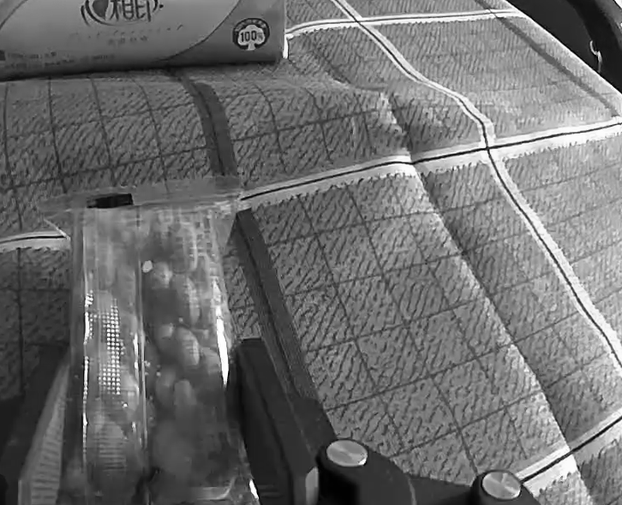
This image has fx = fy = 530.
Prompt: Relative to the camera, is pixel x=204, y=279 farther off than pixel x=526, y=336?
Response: no

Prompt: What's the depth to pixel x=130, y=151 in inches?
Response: 6.2

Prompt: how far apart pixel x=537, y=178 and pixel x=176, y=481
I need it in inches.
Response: 6.6

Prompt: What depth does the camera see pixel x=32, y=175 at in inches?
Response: 5.8

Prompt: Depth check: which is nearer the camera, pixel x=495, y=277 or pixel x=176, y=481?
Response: pixel x=176, y=481

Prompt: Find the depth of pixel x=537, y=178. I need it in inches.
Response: 7.7

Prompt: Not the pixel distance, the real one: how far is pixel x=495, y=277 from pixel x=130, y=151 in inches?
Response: 4.9

